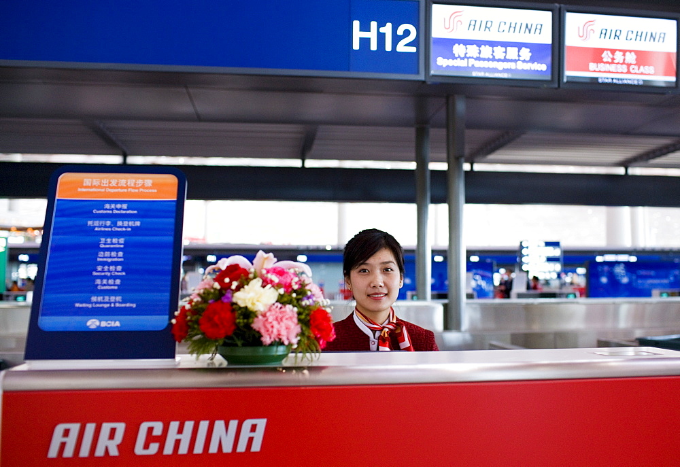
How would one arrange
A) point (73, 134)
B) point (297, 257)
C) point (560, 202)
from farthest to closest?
1. point (297, 257)
2. point (560, 202)
3. point (73, 134)

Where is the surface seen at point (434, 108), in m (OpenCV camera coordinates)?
(0.97, -1.28, 6.05)

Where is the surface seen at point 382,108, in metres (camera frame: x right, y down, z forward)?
(0.43, -1.26, 5.93)

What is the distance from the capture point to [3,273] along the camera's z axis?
848 centimetres

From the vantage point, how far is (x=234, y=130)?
8.06 metres

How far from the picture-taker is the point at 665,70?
5.11m

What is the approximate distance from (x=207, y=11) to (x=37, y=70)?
1344mm

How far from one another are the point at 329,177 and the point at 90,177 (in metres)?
7.22

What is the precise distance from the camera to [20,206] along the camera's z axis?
28.2m

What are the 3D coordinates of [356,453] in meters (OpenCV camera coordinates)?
(0.05, 0.59, 1.60)

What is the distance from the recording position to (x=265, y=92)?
208 inches

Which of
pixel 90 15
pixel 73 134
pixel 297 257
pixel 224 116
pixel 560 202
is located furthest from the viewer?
pixel 297 257

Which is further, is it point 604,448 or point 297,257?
point 297,257

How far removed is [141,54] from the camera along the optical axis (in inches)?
174

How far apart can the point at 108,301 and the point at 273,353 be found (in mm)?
508

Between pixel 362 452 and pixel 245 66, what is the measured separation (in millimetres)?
3534

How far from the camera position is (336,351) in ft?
6.45

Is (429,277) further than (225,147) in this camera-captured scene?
No

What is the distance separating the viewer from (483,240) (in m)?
27.9

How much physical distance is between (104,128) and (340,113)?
3543 mm

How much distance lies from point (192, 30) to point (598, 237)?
2881cm

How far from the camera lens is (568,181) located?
968cm

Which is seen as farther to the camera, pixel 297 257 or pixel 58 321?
pixel 297 257
